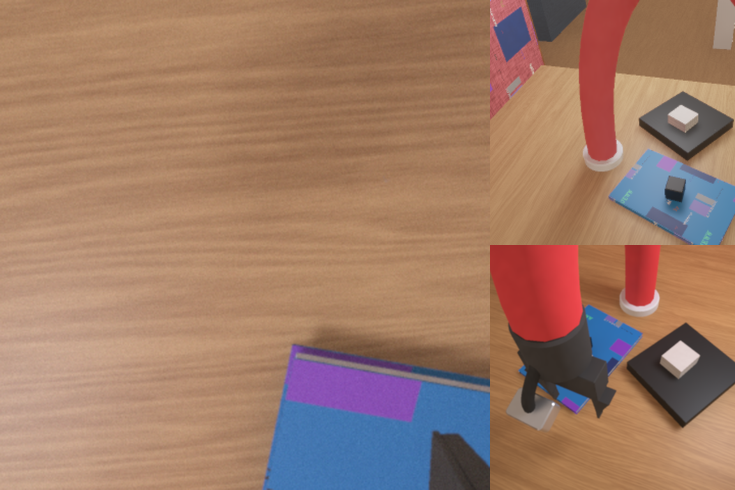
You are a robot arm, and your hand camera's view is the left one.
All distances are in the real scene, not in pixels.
spatial distance the spot at (121, 461) to the spot at (105, 344):
0.04 meters
measured distance the spot at (15, 225) to the spot at (392, 230):
0.10 meters
straight-line distance the spot at (412, 323) to the spot at (299, 354):
0.03 meters
estimated depth of the spot at (121, 461):
0.16 meters
